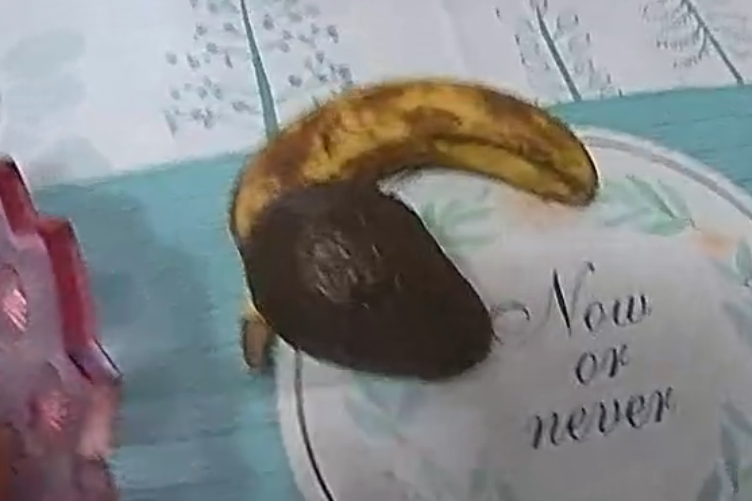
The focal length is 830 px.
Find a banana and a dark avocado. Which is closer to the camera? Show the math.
Banana: at (430, 122), depth ≈ 29.6 cm
Dark avocado: at (346, 274), depth ≈ 24.2 cm
Compare the depths: 24.2 < 29.6
Closer: dark avocado
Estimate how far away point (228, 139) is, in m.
0.338
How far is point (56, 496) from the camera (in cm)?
21.1
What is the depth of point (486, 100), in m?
0.296
